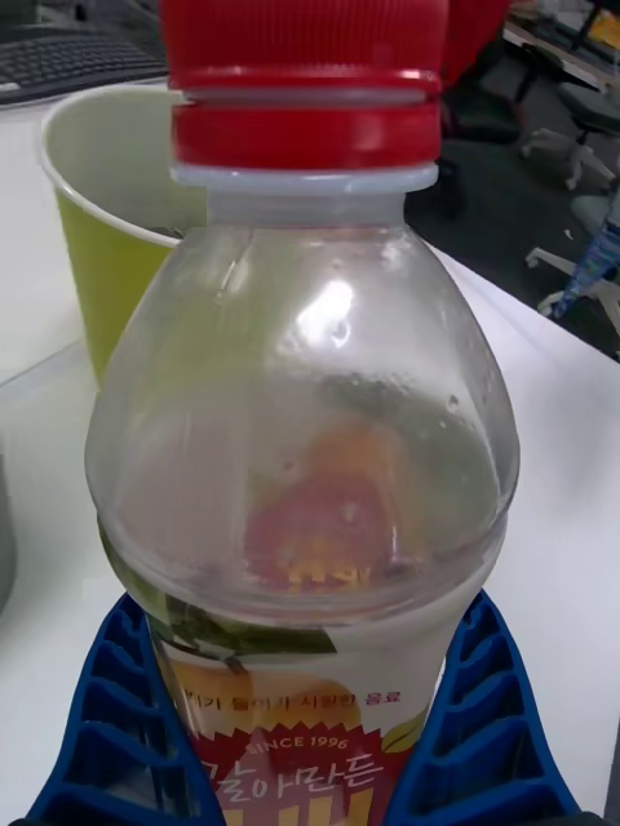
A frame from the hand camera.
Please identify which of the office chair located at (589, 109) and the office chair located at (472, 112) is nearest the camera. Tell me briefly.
Going with the office chair located at (472, 112).
